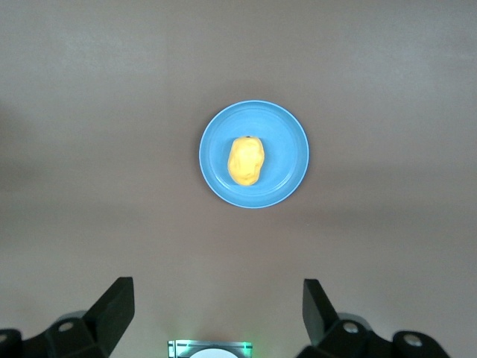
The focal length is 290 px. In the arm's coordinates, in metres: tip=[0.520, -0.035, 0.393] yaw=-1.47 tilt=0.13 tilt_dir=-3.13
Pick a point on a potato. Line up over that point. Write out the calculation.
Potato: pixel (246, 160)
Where the gripper would land: (234, 163)
Offset right in the image ≈ 0.021 m
Offset up in the image ≈ 0.006 m
Image right, in the arm's axes = (cos(yaw), sin(yaw)) = (cos(-1.47), sin(-1.47)) = (0.101, -0.995)
Image up, in the arm's axes = (-sin(yaw), cos(yaw)) = (0.995, 0.101)
Move = offset right × image right + offset up × image up = 0.021 × (0.101, -0.995) + 0.006 × (0.995, 0.101) = (0.008, -0.020) m
Target = tip + move = (0.520, -0.035) + (0.008, -0.020) = (0.528, -0.055) m
Length of the move = √(0.008² + (-0.020)²) = 0.022 m
Lined up to begin with (within 0.02 m)? 0.022 ≥ 0.02, so no
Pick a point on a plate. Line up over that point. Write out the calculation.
Plate: pixel (287, 160)
Where the gripper would land: (234, 163)
Offset right in the image ≈ 0.098 m
Offset up in the image ≈ -0.002 m
Image right, in the arm's axes = (cos(yaw), sin(yaw)) = (cos(-1.47), sin(-1.47)) = (0.101, -0.995)
Image up, in the arm's axes = (-sin(yaw), cos(yaw)) = (0.995, 0.101)
Move = offset right × image right + offset up × image up = 0.098 × (0.101, -0.995) + (-0.002) × (0.995, 0.101) = (0.008, -0.098) m
Target = tip + move = (0.520, -0.035) + (0.008, -0.098) = (0.528, -0.133) m
Length of the move = √(0.008² + (-0.098)²) = 0.098 m
Lined up to begin with (within 0.02 m)? 0.098 ≥ 0.02, so no
